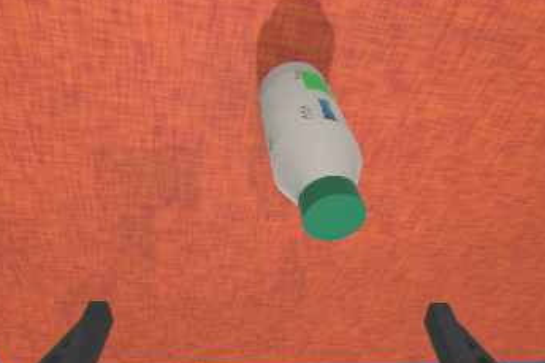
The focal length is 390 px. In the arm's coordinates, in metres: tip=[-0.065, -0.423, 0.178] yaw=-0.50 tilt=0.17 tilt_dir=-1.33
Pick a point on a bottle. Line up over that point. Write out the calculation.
Bottle: pixel (312, 151)
Going straight down, the gripper lands at: (238, 74)
Error right in the image ≈ 0.031 m
Error up in the image ≈ 0.002 m
Image right, in the arm's axes = (cos(yaw), sin(yaw)) = (cos(-0.50), sin(-0.50)) = (0.878, -0.479)
Image up, in the arm's axes = (-sin(yaw), cos(yaw)) = (0.479, 0.878)
Move = error right · image right + error up · image up = 0.031 · (0.878, -0.479) + 0.002 · (0.479, 0.878) = (0.028, -0.013) m
Target = tip + move = (-0.065, -0.423) + (0.028, -0.013) = (-0.037, -0.436) m
Distance to move = √(0.028² + (-0.013)²) = 0.031 m
Lined up before moving (within 0.02 m)? 0.031 ≥ 0.02, so no
